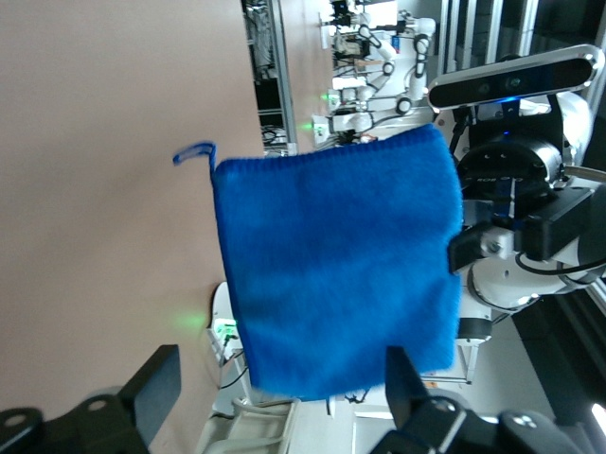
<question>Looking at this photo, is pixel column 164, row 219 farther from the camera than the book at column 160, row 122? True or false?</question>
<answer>can't see any book</answer>
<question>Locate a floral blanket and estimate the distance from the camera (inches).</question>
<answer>not in view</answer>
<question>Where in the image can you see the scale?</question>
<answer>no scale in this image</answer>
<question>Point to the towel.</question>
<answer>column 335, row 269</answer>
